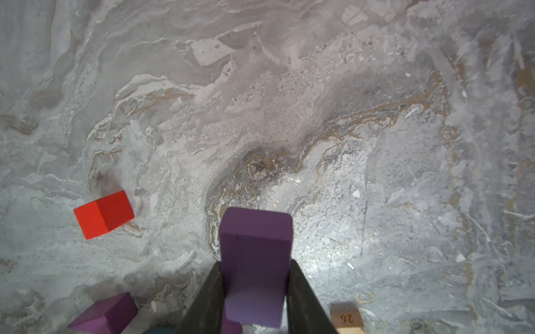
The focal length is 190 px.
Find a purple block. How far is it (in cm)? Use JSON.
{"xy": [255, 232], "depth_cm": 7.4}
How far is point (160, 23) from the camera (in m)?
0.162
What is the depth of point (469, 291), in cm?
14.3
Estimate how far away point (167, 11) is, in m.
0.159
